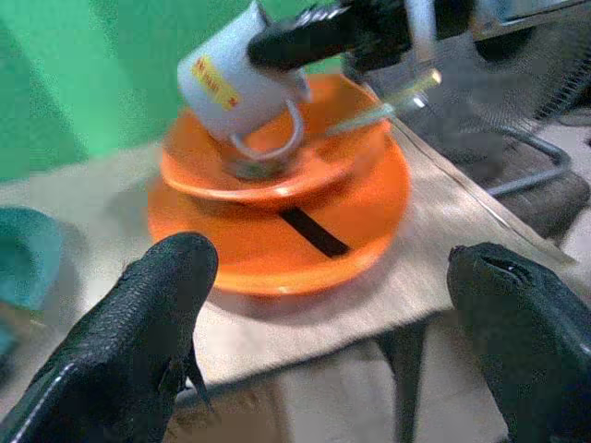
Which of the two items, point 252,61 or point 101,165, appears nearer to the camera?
point 252,61

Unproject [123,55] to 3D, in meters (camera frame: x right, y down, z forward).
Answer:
(-0.178, -0.168, 0.378)

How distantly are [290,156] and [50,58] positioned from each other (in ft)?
0.855

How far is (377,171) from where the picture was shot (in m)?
0.309

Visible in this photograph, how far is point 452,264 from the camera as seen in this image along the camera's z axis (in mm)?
99

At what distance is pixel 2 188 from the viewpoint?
0.412 m

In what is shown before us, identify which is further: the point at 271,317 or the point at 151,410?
the point at 271,317

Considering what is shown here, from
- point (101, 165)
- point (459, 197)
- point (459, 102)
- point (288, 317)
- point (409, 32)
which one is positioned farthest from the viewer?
point (459, 102)

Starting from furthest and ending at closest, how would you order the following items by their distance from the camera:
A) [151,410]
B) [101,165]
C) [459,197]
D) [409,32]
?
[101,165] → [459,197] → [409,32] → [151,410]

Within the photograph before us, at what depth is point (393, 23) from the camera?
20.0 cm

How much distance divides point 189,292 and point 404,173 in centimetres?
24.3

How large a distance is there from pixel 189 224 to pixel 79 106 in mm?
216

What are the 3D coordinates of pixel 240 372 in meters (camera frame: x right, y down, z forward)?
(-0.033, 0.086, 0.213)

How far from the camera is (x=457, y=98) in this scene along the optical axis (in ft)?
2.109

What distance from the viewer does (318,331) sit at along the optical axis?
22.4 cm

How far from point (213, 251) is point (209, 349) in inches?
5.75

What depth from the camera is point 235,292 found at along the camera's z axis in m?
0.239

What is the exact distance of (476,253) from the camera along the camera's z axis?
0.089m

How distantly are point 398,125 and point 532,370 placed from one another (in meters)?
0.328

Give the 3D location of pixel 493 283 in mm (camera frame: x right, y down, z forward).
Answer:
(41, 13, 80)

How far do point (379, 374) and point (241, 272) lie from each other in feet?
2.303

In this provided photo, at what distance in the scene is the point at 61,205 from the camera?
0.367 metres

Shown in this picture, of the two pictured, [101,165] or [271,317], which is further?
[101,165]
